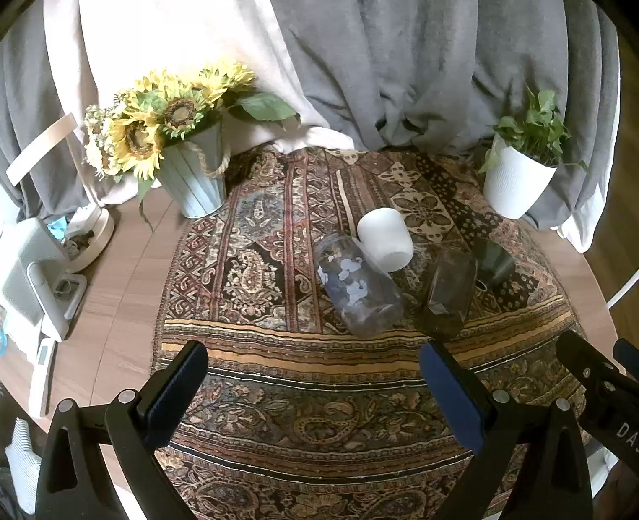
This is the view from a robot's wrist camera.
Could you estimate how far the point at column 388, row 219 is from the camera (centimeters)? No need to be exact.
32 cm
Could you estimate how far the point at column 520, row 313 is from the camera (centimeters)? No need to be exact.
29 cm
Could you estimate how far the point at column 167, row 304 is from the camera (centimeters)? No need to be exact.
32 cm
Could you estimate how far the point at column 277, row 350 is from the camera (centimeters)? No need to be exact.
28 cm
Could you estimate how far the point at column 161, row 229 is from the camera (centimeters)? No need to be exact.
43 cm
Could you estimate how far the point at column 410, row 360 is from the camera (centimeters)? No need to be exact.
27 cm
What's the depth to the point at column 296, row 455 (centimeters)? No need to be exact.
21 cm
